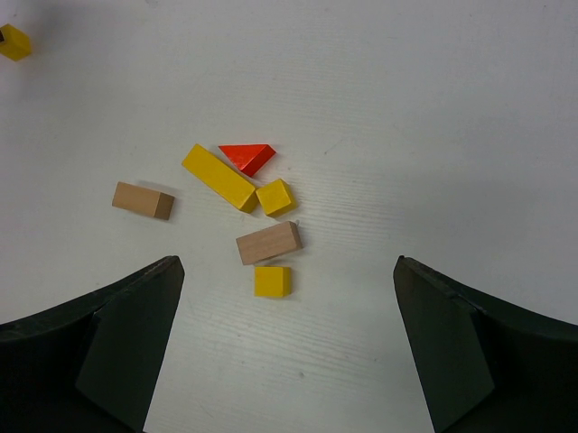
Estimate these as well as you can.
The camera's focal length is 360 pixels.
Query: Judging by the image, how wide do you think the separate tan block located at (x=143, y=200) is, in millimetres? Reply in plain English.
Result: Edge to edge, the separate tan block located at (x=143, y=200) spans 26 mm.
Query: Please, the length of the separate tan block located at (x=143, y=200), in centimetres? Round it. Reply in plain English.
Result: The longest visible dimension of the separate tan block located at (x=143, y=200) is 6 cm.
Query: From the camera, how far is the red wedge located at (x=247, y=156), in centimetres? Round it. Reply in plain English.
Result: The depth of the red wedge located at (x=247, y=156) is 31 cm.
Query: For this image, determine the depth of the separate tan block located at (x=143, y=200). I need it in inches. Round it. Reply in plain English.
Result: The camera sees the separate tan block located at (x=143, y=200) at a depth of 13 in.
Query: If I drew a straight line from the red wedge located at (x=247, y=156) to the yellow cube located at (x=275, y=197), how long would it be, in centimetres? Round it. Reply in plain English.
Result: The distance from the red wedge located at (x=247, y=156) to the yellow cube located at (x=275, y=197) is 4 cm.
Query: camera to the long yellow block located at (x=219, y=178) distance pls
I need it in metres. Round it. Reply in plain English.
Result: Relative to the camera, the long yellow block located at (x=219, y=178) sits at a depth of 0.32 m.
